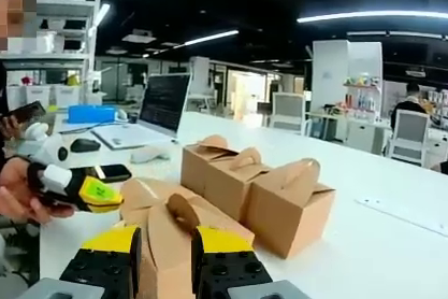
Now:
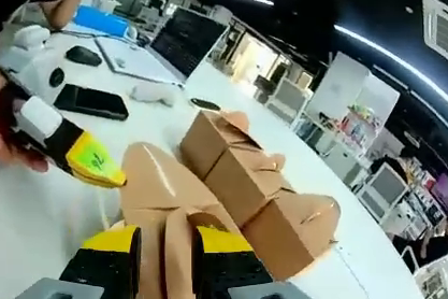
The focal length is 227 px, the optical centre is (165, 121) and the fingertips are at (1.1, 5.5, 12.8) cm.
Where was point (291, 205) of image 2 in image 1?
[270, 179]
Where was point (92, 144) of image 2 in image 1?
[95, 182]
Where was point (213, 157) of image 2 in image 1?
[202, 177]
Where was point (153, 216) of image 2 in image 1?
[146, 215]
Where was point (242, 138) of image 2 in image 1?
[221, 152]
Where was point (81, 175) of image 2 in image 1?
[93, 206]
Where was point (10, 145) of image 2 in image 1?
[45, 206]
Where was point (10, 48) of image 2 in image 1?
[23, 142]
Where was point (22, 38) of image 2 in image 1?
[29, 134]
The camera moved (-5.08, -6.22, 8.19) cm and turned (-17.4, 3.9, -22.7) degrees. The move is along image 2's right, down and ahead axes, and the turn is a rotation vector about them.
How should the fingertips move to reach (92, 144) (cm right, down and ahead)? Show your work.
In image 1: (95, 182)
Lens distortion: small
Without the rotation = (95, 182) rotated by (17.4, -3.9, 22.7) degrees = (74, 79)
Disparity in y = 79 - 144 = -65 px
Pixels from centre = 79 - 121 = -42 px
Depth = (focal length * move down - pixels from centre * move ahead) / disparity = (227 * (-6.22) - (-42) * 8.19) / (-65) = (-1411.94 - (-343.98)) / (-65) = -1067.96 / (-65) = 16.4 cm
Right of the camera: about -5.5 cm
Down from the camera: about 1.7 cm
Offset = (right, down, depth) - fingertips = (-5.5, 1.7, 16.4) - (1.1, 5.5, 12.8) = (-6.6, -3.8, 3.6) cm
Is that point where the fingertips would close? no
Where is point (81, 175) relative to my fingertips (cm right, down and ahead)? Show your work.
In image 1: (93, 206)
Lens distortion: noticeable, but triangulation still works here
Without the rotation = (93, 206) rotated by (17.4, -3.9, 22.7) degrees = (66, 100)
Disparity in y = 100 - 175 = -75 px
Pixels from centre = 100 - 121 = -21 px
Depth = (focal length * move down - pixels from centre * move ahead) / disparity = (227 * (-6.22) - (-21) * 8.19) / (-75) = (-1411.94 - (-171.99)) / (-75) = -1239.95 / (-75) = 16.5 cm
Right of the camera: about -6.6 cm
Down from the camera: about 4.2 cm
Offset = (right, down, depth) - fingertips = (-6.6, 4.2, 16.5) - (1.1, 5.5, 12.8) = (-7.7, -1.3, 3.7) cm
Is that point where the fingertips would close? no
